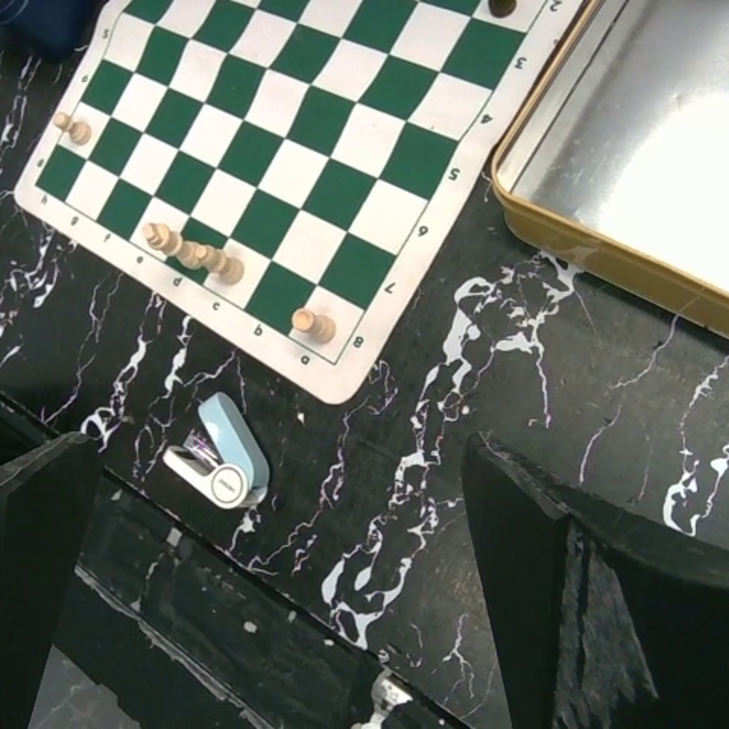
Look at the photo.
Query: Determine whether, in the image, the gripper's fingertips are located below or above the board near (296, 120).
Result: Below.
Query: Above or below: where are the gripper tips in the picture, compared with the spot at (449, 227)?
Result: Below.
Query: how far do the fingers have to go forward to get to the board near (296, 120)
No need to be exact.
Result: 32cm.
